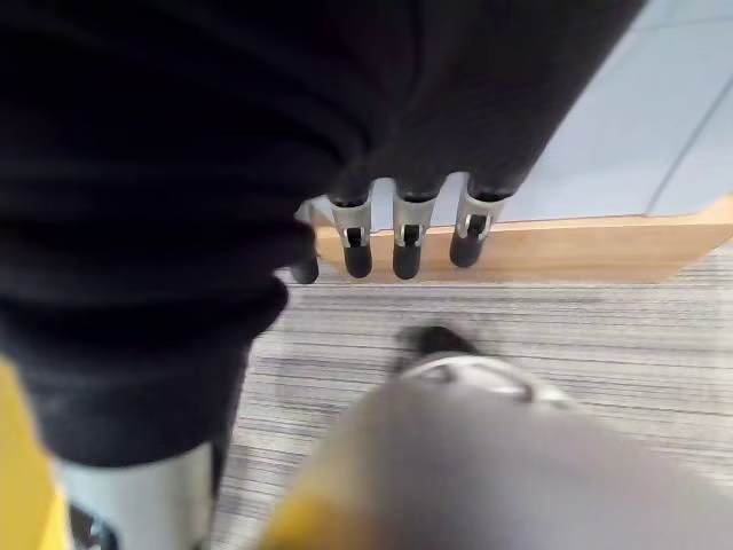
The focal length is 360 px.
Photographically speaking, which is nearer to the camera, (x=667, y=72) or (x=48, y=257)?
(x=48, y=257)

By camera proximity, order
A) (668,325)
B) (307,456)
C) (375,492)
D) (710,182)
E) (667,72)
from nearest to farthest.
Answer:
1. (375,492)
2. (667,72)
3. (710,182)
4. (668,325)
5. (307,456)

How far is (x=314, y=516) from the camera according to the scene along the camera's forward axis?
0.456ft

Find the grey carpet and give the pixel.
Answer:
(596,332)

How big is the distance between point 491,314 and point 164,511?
624 mm

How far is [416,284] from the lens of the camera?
0.697 m

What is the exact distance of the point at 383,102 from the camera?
69mm

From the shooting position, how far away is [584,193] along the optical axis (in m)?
0.342

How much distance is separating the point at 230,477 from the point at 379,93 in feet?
2.688

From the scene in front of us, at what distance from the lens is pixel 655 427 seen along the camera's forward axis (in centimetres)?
51.3

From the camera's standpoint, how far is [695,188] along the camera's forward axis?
1.054ft

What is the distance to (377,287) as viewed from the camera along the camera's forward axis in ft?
2.387

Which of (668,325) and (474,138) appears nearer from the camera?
(474,138)

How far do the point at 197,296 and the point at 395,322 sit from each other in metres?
0.639

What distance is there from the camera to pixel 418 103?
7.6 cm

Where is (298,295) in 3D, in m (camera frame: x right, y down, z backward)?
(-0.113, 0.005, -0.792)

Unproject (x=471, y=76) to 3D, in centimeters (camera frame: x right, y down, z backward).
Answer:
(2.3, -4.1, -6.9)

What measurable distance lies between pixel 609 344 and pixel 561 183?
0.359 metres
